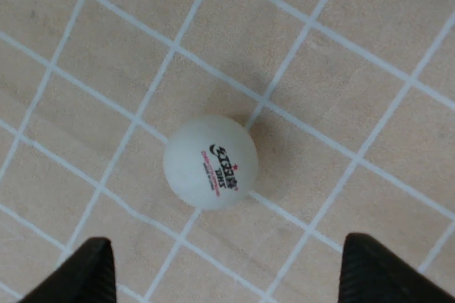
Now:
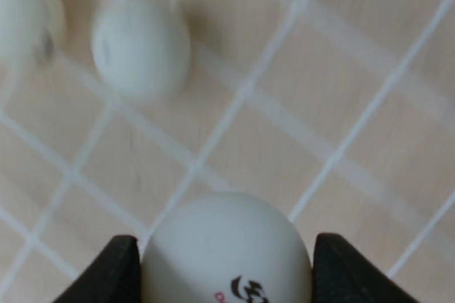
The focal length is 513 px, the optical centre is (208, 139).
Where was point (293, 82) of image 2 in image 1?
out of view
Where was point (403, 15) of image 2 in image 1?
out of view
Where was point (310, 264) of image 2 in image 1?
on the gripper
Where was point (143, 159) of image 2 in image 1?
out of view
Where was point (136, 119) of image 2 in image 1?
out of view
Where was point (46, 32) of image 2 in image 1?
out of view
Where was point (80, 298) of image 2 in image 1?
on the gripper
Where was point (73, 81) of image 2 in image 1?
out of view
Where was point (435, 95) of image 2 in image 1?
out of view
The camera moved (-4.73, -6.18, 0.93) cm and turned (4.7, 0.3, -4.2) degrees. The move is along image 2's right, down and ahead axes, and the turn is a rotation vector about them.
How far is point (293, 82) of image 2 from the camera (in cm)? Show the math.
Same point in image 1: out of view, so can't triangulate
Estimated depth ≈ 21.9 cm
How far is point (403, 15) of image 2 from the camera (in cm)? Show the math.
Same point in image 1: out of view, so can't triangulate
Estimated depth ≈ 20.5 cm
